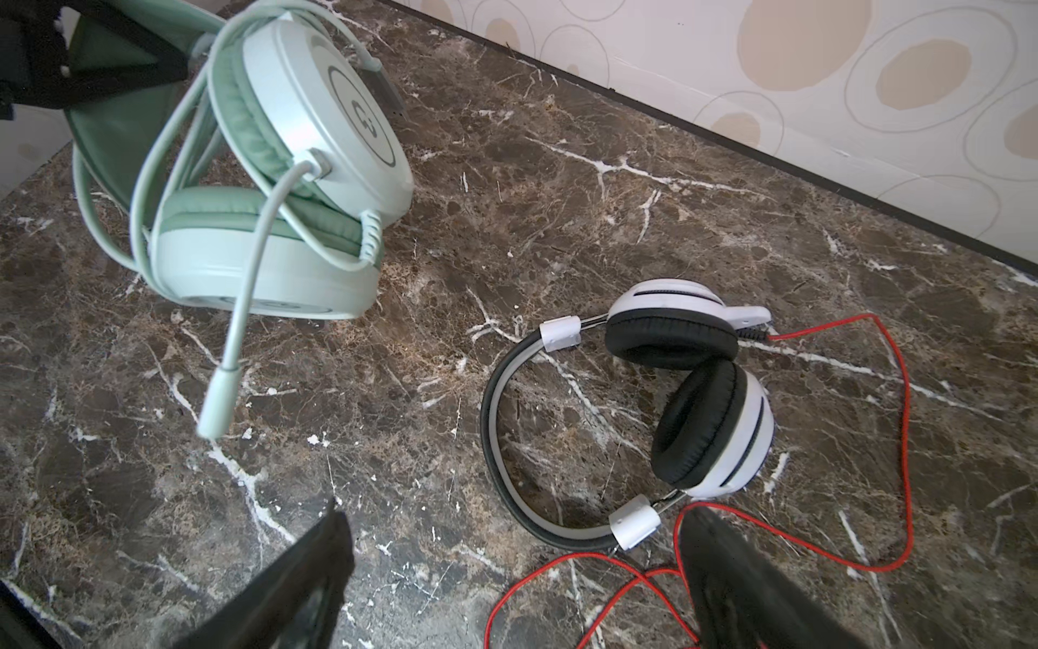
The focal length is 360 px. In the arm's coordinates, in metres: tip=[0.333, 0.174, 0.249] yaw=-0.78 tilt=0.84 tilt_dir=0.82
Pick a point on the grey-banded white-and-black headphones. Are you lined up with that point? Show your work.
Grey-banded white-and-black headphones: at (672, 328)
Where the gripper would land if it went straight down: (524, 488)
Offset right in the image ≈ 0.107 m
Offset up in the image ≈ 0.101 m
Image right, in the arm's axes = (cos(yaw), sin(yaw)) = (cos(-0.78), sin(-0.78)) = (0.711, -0.703)
Image up, in the arm's axes = (-sin(yaw), cos(yaw)) = (0.703, 0.711)
Move = offset right · image right + offset up · image up = 0.107 · (0.711, -0.703) + 0.101 · (0.703, 0.711) = (0.147, -0.003) m
Goal = tip + move = (0.333, 0.174) + (0.147, -0.003) = (0.480, 0.171) m
Length of the move = √(0.147² + (-0.003)²) = 0.147 m
Lined up (within 0.02 m)? 0.147 ≥ 0.02, so no
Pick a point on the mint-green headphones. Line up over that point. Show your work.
Mint-green headphones: at (275, 249)
Where the gripper would land if it went straight down: (524, 488)
Offset right in the image ≈ -0.110 m
Offset up in the image ≈ 0.101 m
Image right, in the arm's axes = (cos(yaw), sin(yaw)) = (cos(-0.78), sin(-0.78)) = (0.711, -0.703)
Image up, in the arm's axes = (-sin(yaw), cos(yaw)) = (0.703, 0.711)
Move = offset right · image right + offset up · image up = -0.110 · (0.711, -0.703) + 0.101 · (0.703, 0.711) = (-0.007, 0.149) m
Goal = tip + move = (0.333, 0.174) + (-0.007, 0.149) = (0.326, 0.323) m
Length of the move = √((-0.007)² + 0.149²) = 0.149 m
Lined up to begin with (within 0.02 m)? 0.149 ≥ 0.02, so no
